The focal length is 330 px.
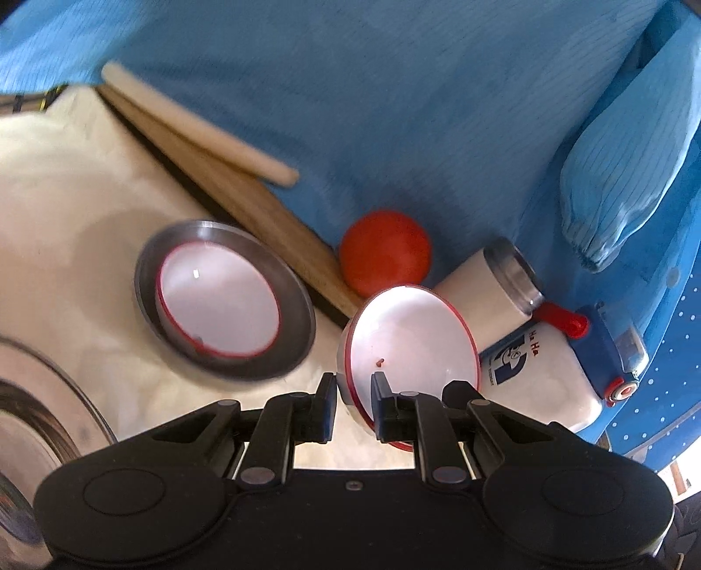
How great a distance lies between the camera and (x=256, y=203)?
0.824 ft

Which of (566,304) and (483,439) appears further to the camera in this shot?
(566,304)

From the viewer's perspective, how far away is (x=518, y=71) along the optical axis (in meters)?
0.164

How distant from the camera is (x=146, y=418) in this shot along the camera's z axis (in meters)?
0.175

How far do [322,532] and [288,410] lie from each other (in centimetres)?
4.8

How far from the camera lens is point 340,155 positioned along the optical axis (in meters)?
0.254

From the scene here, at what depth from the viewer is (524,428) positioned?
0.249ft

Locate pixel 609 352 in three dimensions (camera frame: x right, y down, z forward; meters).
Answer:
(0.210, 0.044, 0.204)

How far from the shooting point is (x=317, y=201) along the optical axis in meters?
0.279

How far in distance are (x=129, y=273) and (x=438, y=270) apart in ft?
0.836

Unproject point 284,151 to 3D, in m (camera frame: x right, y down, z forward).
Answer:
(-0.061, -0.130, 0.264)

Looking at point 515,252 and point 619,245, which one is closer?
point 619,245

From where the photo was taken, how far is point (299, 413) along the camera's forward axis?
3.86 inches

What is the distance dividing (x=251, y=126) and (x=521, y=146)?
22.1cm

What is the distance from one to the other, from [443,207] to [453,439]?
18.7 centimetres

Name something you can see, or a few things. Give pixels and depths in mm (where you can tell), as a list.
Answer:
- rolling pin (198, 127): 221 mm
- steel bowl (289, 350)
- red tomato (385, 259): 232 mm
- wooden board (245, 197): 245 mm

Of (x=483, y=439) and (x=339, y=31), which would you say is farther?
(x=339, y=31)

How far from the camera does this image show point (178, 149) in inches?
8.76
